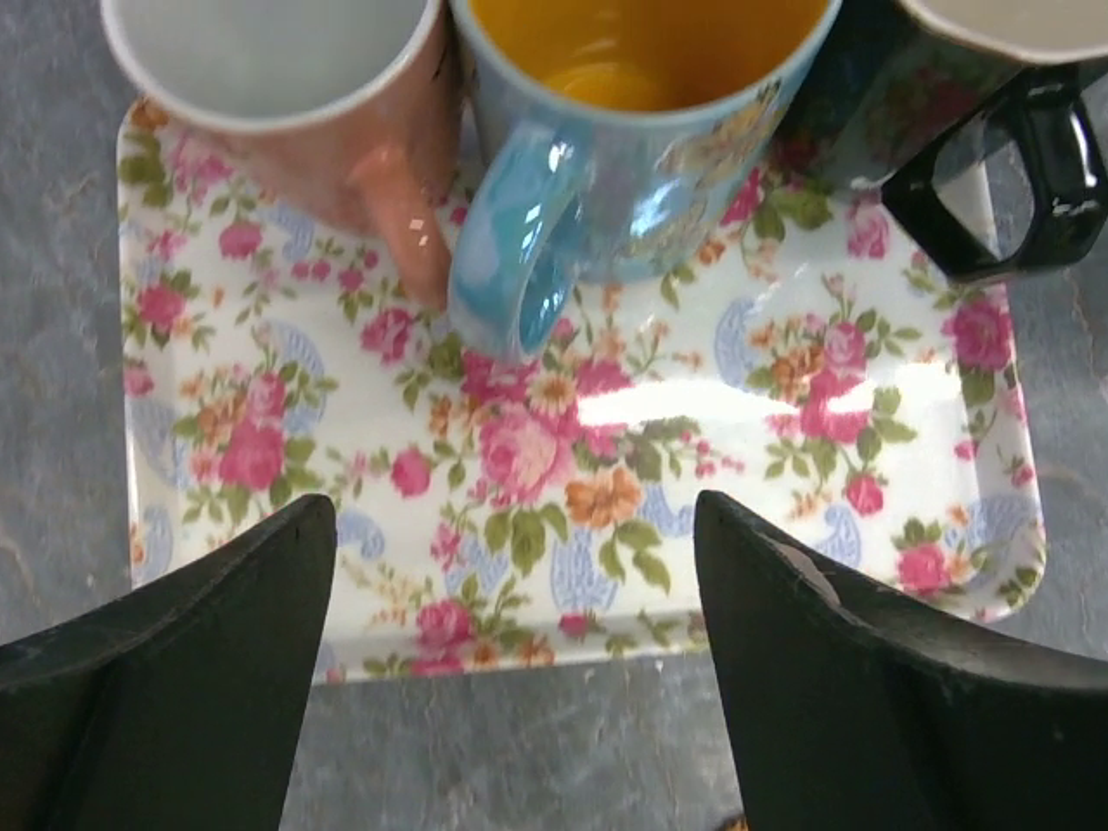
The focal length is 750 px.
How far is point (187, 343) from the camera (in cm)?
27.1
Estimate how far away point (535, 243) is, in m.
0.16
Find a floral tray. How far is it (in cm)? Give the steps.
Location: (792, 380)
Opposite edges: (127, 396), (1012, 362)
Apparent size = sqrt((1012 - 127)**2 + (396 - 362)**2) = 886 px
True size ~ 29.6 cm
Depth = focal length * true size / apparent size = 750 * 29.6 / 886 = 25.1 cm
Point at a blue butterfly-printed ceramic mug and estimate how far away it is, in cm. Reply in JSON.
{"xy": [629, 90], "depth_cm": 26.1}
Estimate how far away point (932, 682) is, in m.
0.06
